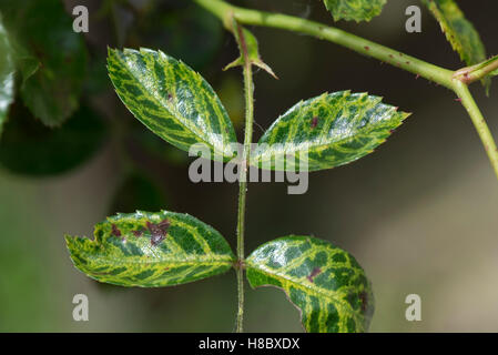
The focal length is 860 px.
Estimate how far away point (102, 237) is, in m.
0.154
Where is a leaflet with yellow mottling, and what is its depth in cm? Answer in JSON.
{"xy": [171, 100], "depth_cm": 16.2}
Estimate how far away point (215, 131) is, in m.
0.162
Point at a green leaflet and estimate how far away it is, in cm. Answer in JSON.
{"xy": [152, 251], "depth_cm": 15.5}
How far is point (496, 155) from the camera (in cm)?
15.2
